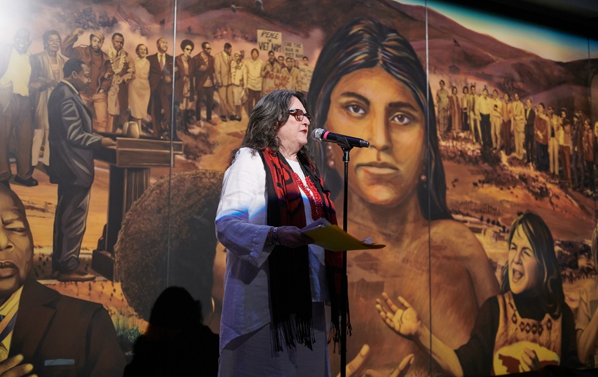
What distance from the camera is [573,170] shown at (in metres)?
5.80

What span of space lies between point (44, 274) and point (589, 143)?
17.9 ft

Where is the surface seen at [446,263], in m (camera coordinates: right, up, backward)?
(1.33, -0.67, -4.93)

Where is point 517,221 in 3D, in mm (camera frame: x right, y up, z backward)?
(2148, -320, -5371)

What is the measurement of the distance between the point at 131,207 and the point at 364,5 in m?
2.69

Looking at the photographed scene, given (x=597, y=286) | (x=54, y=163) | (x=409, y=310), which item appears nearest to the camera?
(x=54, y=163)

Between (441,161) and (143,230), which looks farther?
(441,161)

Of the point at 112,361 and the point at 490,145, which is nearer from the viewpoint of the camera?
the point at 112,361

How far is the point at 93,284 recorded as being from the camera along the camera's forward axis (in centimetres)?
372

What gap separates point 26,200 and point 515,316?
4.33 m

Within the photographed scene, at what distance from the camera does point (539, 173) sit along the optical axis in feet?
18.3

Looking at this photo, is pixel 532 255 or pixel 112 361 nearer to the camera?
pixel 112 361

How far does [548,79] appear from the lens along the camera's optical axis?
19.0 ft

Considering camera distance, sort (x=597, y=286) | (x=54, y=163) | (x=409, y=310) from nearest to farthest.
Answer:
(x=54, y=163)
(x=409, y=310)
(x=597, y=286)

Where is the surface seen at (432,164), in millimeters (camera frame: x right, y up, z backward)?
(1221, 216, -4992)

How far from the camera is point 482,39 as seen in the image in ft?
17.9

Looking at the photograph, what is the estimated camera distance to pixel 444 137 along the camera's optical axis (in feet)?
16.7

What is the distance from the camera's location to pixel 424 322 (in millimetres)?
4793

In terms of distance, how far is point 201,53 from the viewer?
4191 millimetres

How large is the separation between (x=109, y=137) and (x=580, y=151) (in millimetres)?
4797

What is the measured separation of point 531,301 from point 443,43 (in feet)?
8.63

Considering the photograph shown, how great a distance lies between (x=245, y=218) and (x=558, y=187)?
4.55 m

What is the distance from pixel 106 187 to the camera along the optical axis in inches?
151
